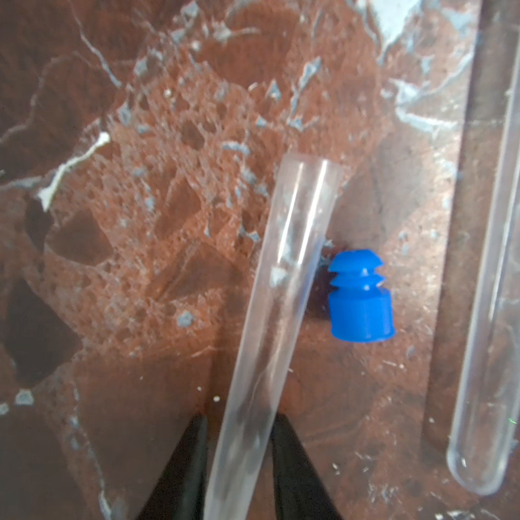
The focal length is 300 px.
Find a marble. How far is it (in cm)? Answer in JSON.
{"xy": [55, 145], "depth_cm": 8.0}
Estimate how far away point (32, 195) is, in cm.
8.2
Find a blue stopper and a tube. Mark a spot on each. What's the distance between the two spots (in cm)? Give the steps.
Blue stopper: pixel (360, 300), depth ~ 7.3 cm
Tube: pixel (240, 426), depth ~ 8.4 cm
Offset across the image ~ 4.6 cm
Depth offset = 8.4 - 7.3 = 1.1 cm
Total distance = sqrt(offset across the image**2 + depth offset**2) = sqrt(4.6**2 + 1.1**2) = 4.7 cm
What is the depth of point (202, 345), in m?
0.091
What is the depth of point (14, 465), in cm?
10.0
